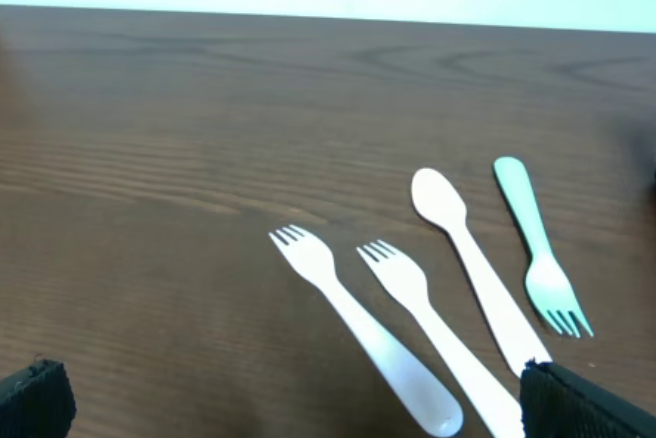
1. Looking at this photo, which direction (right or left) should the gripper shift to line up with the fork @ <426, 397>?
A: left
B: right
B: right
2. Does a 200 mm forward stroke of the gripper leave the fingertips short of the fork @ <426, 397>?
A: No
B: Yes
A: No
